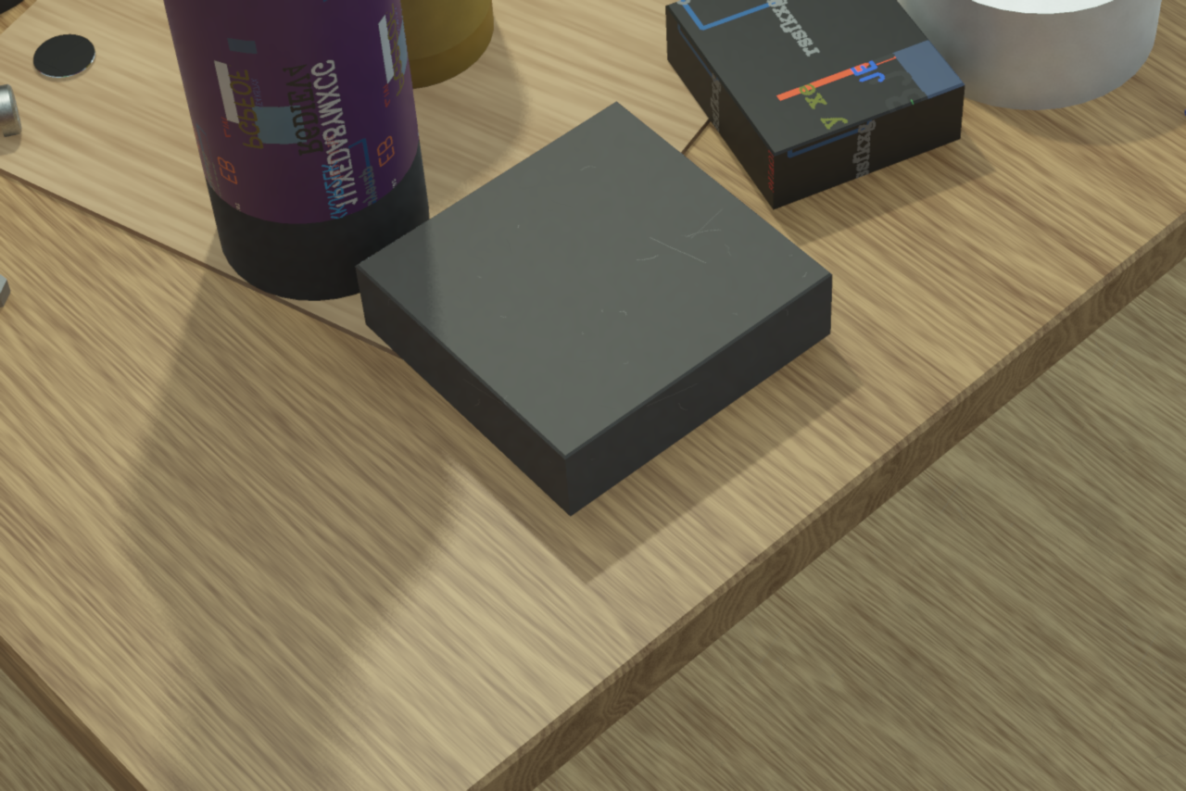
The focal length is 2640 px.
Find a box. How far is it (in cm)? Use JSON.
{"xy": [814, 87], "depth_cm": 93.9}
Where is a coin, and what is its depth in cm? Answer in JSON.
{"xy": [64, 56], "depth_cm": 100.7}
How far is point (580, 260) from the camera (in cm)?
88.8
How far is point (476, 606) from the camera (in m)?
0.844
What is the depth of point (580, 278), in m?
0.883
